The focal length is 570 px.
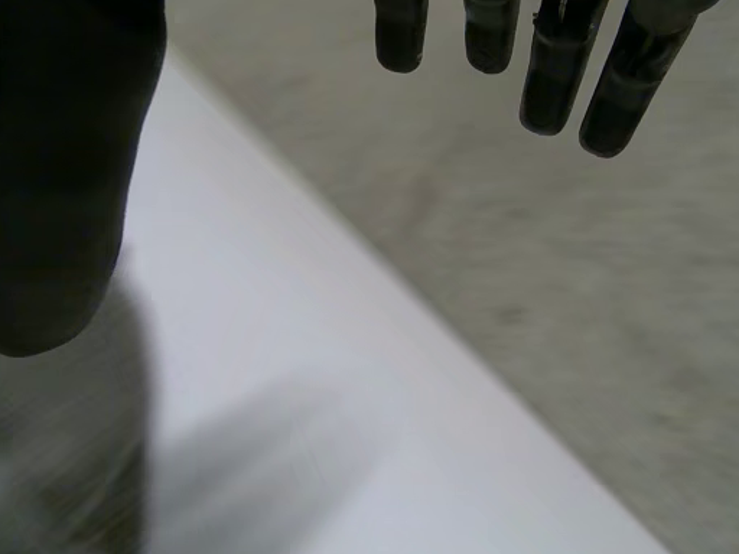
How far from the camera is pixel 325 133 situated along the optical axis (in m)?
0.76

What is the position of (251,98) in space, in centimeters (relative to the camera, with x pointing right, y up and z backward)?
(-16.5, 25.1, -80.1)

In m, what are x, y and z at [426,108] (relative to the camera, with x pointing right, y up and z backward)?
(0.070, 0.206, -0.695)

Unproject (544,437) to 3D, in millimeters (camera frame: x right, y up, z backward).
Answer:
(201, -184, -648)

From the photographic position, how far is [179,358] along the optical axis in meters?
0.41

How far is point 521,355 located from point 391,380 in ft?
0.72

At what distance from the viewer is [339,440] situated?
1.465ft

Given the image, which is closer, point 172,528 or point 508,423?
point 172,528

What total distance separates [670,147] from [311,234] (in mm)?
392

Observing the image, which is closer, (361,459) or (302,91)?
(361,459)

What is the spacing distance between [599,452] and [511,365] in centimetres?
14.1

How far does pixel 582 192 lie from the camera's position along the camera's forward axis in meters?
0.63

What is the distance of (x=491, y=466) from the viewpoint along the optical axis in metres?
0.54

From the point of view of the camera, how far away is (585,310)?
648 millimetres

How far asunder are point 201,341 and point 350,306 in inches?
7.48

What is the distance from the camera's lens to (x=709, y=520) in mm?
616

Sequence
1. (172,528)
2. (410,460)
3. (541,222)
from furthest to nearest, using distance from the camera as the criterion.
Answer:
(541,222) > (410,460) > (172,528)

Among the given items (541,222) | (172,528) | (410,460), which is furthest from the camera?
(541,222)

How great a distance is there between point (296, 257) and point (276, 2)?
38.2 cm

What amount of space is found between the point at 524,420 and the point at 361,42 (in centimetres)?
50.0

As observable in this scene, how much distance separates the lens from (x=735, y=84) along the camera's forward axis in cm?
54.5

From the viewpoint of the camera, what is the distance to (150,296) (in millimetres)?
439
